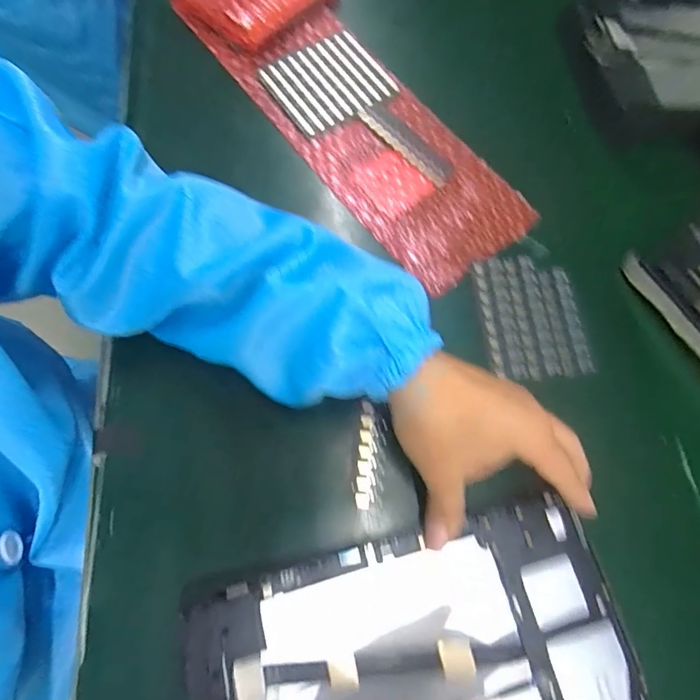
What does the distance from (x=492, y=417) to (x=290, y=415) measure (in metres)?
0.149

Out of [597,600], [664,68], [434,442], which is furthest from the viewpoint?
[664,68]

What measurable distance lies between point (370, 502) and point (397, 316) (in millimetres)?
125

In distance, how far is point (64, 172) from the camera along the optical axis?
216mm

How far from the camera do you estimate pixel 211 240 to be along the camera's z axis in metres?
0.236

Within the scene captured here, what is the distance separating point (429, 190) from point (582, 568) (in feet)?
0.933

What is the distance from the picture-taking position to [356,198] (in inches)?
13.59

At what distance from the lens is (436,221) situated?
33.8 centimetres

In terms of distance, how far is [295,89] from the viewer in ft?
1.240

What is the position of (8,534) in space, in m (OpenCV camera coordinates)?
(-0.212, 0.114, 0.267)

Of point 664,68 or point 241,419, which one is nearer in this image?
point 241,419

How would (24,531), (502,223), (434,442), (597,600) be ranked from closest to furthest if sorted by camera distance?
1. (434,442)
2. (597,600)
3. (24,531)
4. (502,223)

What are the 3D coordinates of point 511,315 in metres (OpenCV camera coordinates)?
(0.120, -0.025, 0.318)

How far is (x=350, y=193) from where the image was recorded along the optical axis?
1.141 feet

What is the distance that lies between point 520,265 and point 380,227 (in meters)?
0.112

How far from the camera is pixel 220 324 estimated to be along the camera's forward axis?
23.9 centimetres

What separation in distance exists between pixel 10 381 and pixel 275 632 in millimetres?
198

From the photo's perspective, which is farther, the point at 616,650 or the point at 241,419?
the point at 241,419

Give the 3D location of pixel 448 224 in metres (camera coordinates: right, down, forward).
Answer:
(0.077, -0.099, 0.337)

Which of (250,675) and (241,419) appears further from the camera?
(241,419)

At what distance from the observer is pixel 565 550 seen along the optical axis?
0.845 ft

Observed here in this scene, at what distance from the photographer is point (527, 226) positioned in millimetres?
346

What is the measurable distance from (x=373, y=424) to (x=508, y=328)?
0.123 m
